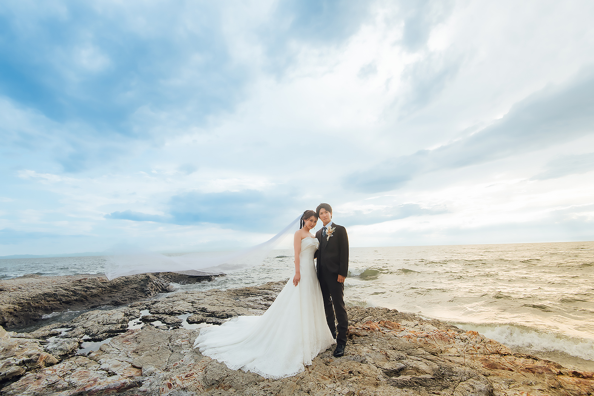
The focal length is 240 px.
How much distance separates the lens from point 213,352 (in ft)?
12.7

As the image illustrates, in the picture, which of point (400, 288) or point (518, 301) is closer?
point (518, 301)

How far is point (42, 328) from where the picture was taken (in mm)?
5367

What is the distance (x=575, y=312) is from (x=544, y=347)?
370cm

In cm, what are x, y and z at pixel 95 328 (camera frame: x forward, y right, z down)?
(520, -443, 288)

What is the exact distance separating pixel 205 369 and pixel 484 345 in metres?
4.59

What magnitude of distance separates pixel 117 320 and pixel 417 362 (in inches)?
257

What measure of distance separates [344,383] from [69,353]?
4.65 meters

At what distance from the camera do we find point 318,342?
12.8 feet

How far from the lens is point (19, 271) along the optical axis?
28516mm

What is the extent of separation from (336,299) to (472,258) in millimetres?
28263

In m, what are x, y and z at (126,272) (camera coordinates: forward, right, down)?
(7.39, -5.34, 2.32)

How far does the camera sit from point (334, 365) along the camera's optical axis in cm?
345

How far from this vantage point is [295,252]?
411 cm

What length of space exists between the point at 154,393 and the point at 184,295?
19.7 feet

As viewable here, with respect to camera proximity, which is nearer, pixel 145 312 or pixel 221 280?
pixel 145 312

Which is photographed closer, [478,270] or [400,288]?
[400,288]

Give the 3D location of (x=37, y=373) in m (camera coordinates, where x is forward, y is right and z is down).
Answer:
(3.20, -3.52, 2.38)

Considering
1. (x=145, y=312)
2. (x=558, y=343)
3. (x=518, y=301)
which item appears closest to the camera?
(x=558, y=343)

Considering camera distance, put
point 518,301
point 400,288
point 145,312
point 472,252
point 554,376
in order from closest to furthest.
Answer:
point 554,376, point 145,312, point 518,301, point 400,288, point 472,252

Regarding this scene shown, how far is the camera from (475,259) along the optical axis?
965 inches

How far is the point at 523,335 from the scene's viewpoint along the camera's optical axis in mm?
5406

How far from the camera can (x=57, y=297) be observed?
7984 mm
